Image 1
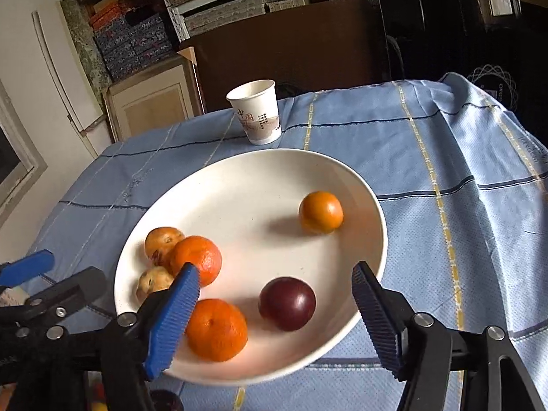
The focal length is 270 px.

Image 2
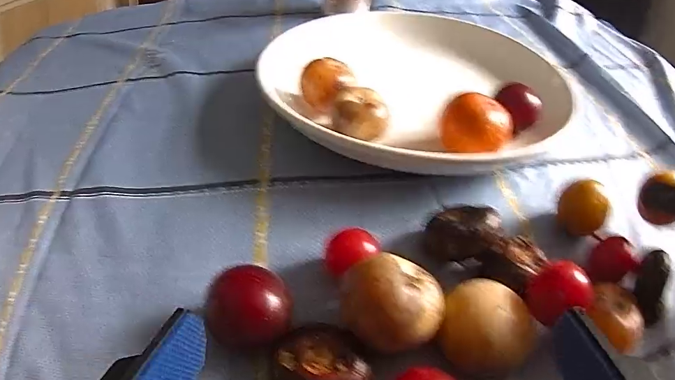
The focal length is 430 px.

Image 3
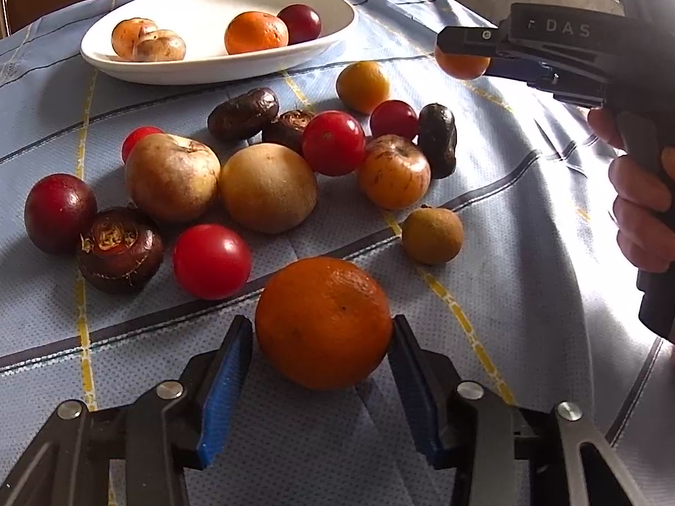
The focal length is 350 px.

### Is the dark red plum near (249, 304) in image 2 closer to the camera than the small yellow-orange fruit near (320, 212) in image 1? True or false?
true

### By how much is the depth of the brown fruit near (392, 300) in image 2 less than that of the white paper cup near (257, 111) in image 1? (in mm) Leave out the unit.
197

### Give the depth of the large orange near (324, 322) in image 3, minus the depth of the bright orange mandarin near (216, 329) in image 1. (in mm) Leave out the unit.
-55

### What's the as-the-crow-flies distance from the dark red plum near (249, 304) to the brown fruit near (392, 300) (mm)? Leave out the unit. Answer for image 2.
58

